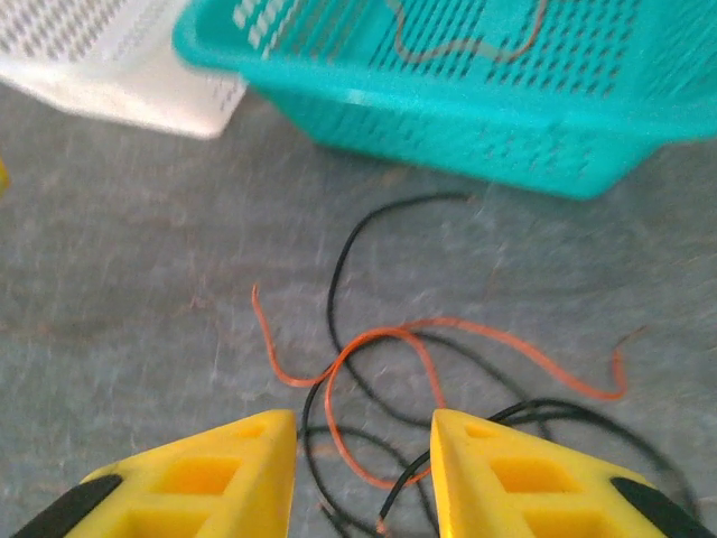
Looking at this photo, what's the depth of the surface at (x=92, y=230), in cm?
Somewhere near 33.7 cm.
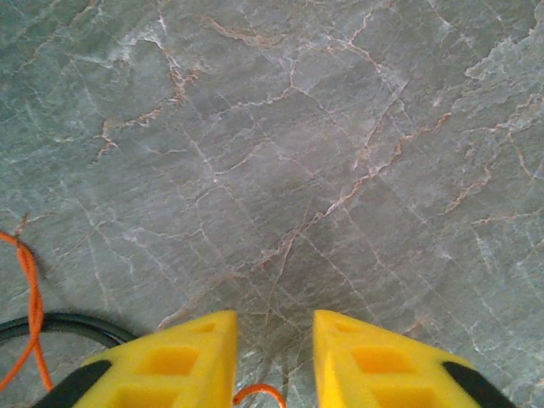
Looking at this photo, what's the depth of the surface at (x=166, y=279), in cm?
Somewhere near 11.5 cm.
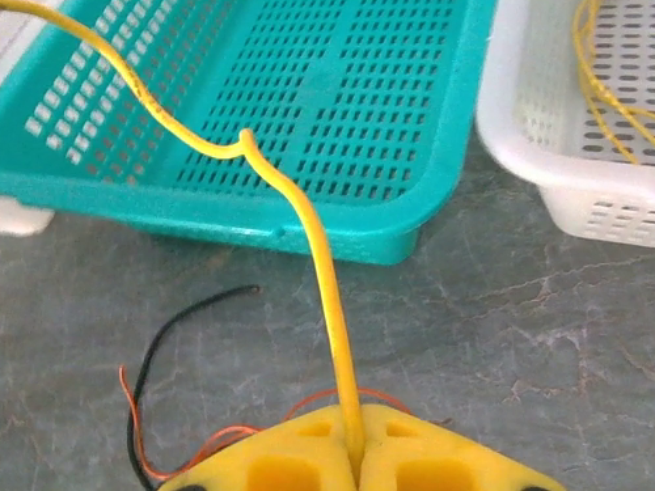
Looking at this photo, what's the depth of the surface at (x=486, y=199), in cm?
Somewhere near 29.5 cm.
